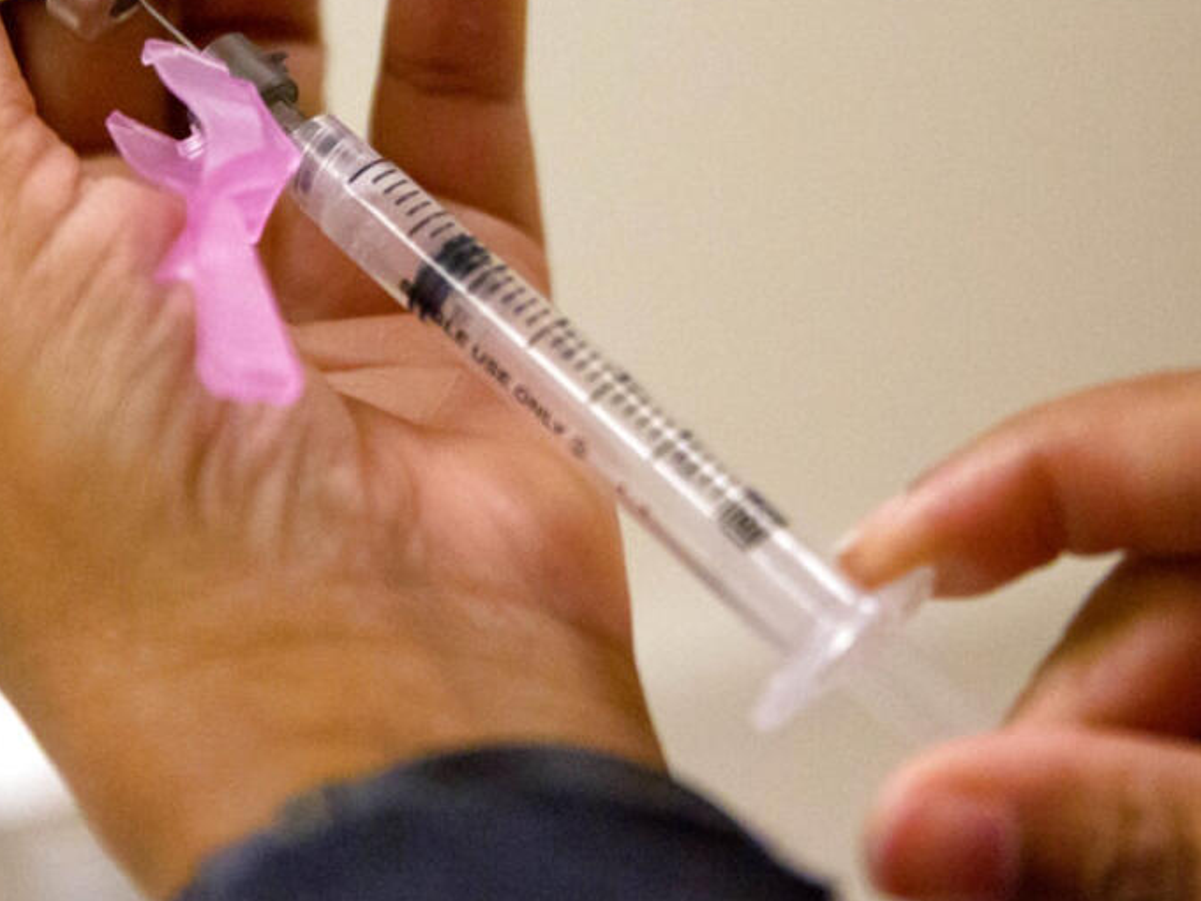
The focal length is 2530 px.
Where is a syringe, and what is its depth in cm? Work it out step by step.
Pixel: (607, 424)
Edges: (147, 7), (939, 736)
Apparent size = √((939 − 147)² + (736 − 7)²) = 1076 px
Real size ≈ 10.9 cm
Distance = focal length × real size / apparent size = 2530 × 10.9 / 1076 = 25.6 cm
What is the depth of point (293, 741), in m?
0.239
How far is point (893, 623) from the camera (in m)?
0.237
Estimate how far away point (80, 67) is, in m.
0.291
